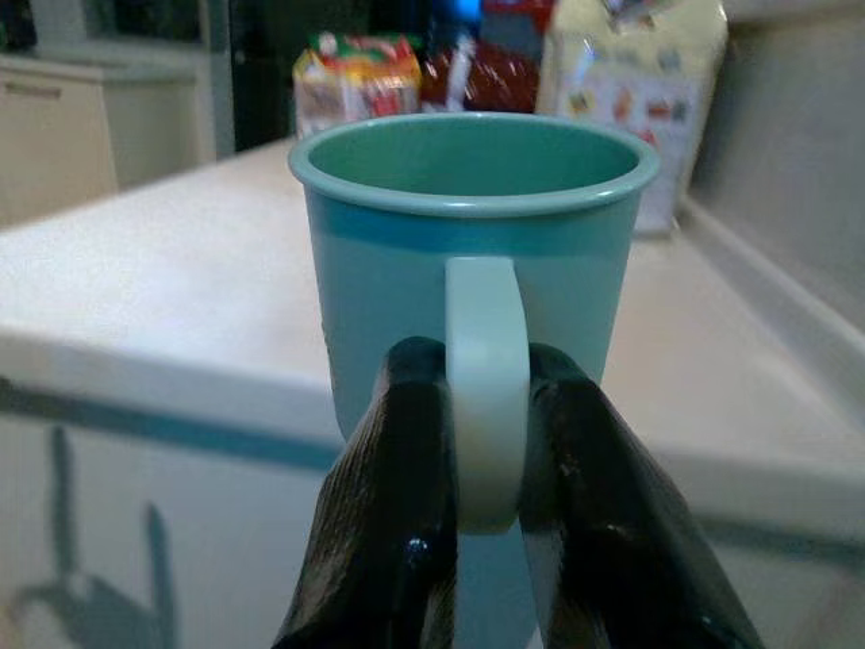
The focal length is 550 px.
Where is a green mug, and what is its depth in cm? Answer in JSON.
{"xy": [473, 230], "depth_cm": 9.6}
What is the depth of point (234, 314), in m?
0.319
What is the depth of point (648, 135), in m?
0.500
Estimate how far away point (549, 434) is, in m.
0.067
